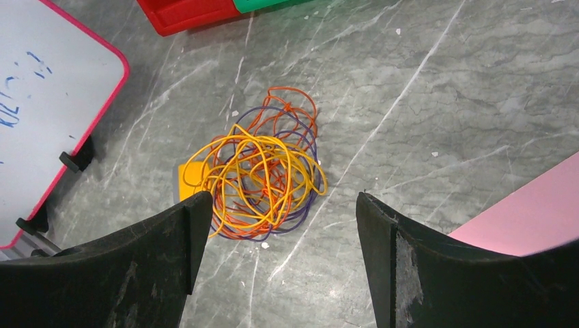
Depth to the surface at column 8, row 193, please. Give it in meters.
approx. 0.429 meters
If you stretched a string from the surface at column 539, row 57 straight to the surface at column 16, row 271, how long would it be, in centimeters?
approx. 27.7 centimeters
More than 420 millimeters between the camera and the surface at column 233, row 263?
nope
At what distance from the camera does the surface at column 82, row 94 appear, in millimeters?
approx. 366 millimeters
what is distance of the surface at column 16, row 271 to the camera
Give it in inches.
approx. 1.8 inches
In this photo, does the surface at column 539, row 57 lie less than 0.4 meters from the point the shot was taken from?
yep
